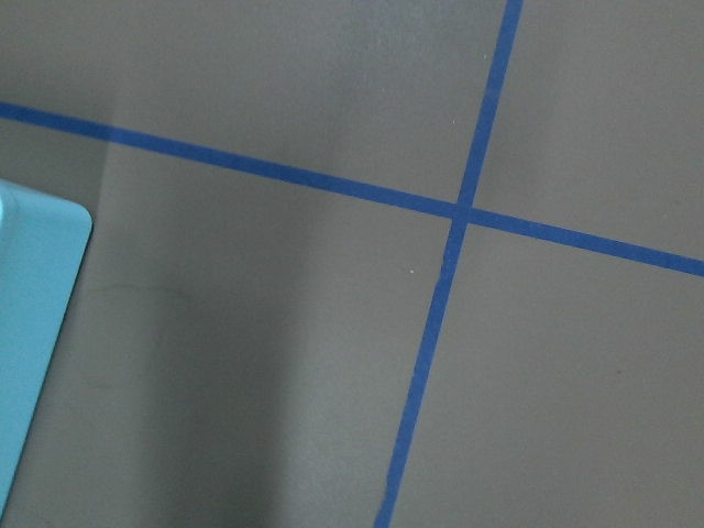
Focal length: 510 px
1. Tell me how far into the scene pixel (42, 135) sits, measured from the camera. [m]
0.318 m
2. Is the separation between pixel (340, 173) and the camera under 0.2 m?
no
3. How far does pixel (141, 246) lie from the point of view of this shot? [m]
0.323 m
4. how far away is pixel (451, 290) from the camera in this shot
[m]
0.328 m
